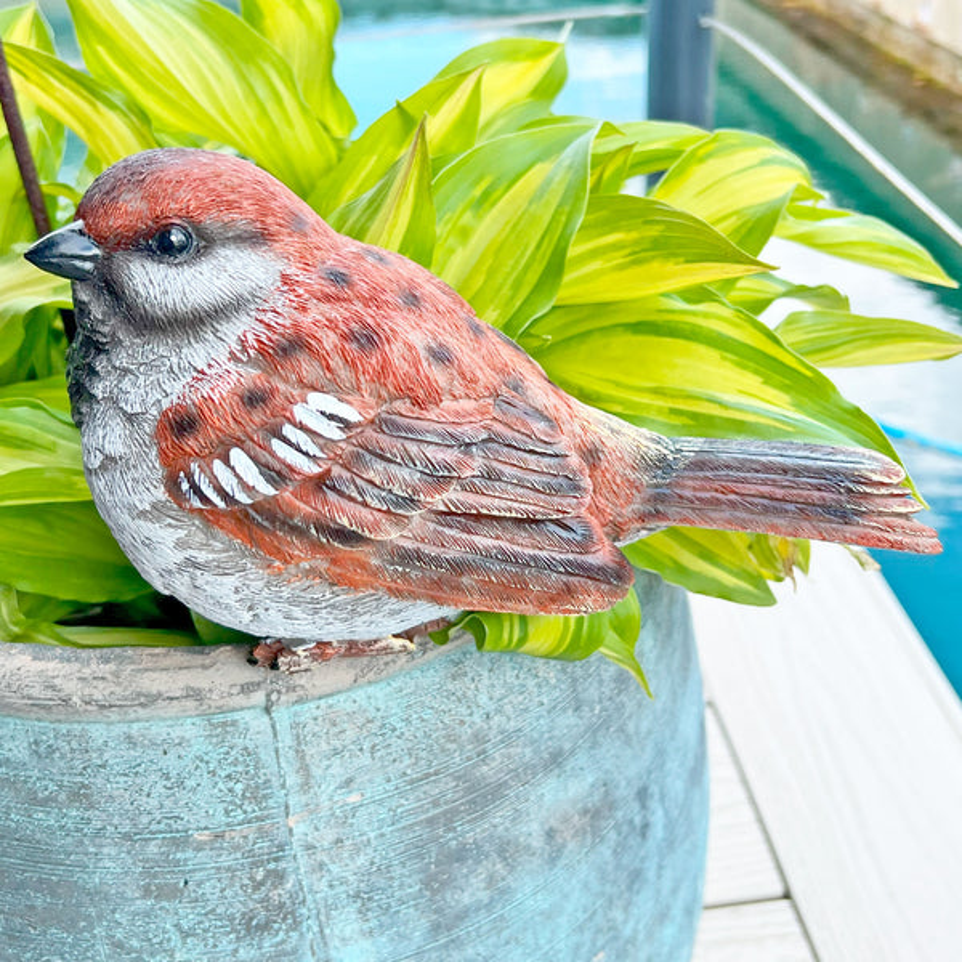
Is the surface at (x=856, y=523) out past 85 centimetres from the camera? Answer yes or no.
Answer: no
What distance is the bird figurine from the camera at? Roughly is fine.
Answer: about 43 centimetres
Which sits further from the lens, the green leaf at pixel (x=695, y=374) or the surface at (x=199, y=323)?
Answer: the green leaf at pixel (x=695, y=374)
For this image, determine the depth of the surface at (x=79, y=770). Roughly is fine.
Answer: about 47 centimetres
How far into the scene is the surface at (x=416, y=412), counting from the camera? Roughly is fine.
Answer: about 43 centimetres
Give an estimate of the distance between the green leaf at pixel (x=695, y=374) and the bird figurine at pixel (x=372, y=430). Roughly is fine.
Answer: about 13 centimetres
Between the surface at (x=199, y=323) and the surface at (x=79, y=770), what's the distance? Roughly is fine.
Answer: about 13 centimetres
